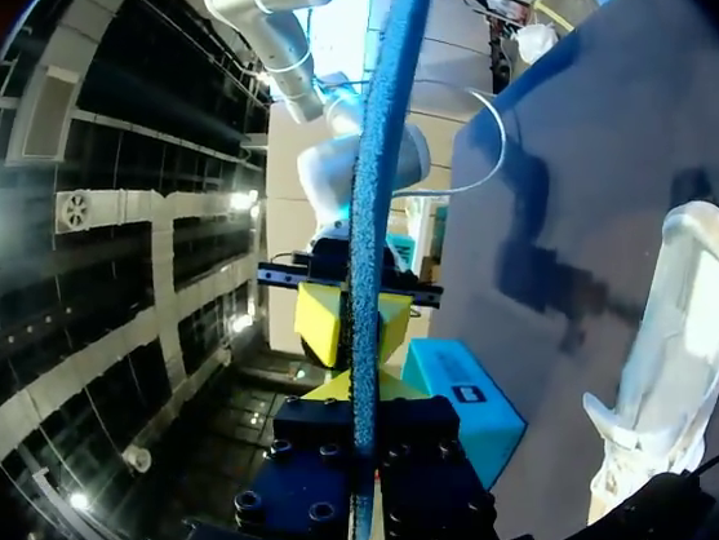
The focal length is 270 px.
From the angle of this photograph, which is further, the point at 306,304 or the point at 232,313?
the point at 232,313

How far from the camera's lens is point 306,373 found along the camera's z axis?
26.677ft

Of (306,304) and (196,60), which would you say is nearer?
(306,304)

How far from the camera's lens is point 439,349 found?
612 mm

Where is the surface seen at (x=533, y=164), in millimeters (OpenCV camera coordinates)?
(314, -190, 394)

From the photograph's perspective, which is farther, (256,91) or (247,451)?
(256,91)

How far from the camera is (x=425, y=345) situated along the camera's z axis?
2.062 feet

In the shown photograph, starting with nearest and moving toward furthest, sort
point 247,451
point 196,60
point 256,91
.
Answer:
point 196,60 < point 247,451 < point 256,91

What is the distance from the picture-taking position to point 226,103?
5.601 metres

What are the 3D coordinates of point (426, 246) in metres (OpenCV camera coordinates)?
(0.460, -0.163, 1.832)

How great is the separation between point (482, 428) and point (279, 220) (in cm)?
220.6

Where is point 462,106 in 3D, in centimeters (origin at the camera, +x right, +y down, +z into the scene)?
(83.1, -132.6, 181.5)

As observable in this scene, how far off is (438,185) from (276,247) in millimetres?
1461

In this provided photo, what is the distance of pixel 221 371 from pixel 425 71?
8.829 metres

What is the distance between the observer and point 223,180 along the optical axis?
6.584 m

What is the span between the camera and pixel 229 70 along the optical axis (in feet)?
16.879

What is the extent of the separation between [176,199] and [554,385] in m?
6.686

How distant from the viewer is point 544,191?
36.7 cm

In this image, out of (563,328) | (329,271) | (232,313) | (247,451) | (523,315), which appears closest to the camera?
(329,271)

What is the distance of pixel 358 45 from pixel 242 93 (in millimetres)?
6707

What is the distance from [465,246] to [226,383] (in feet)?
29.405

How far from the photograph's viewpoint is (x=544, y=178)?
364mm

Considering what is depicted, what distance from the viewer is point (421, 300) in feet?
0.623
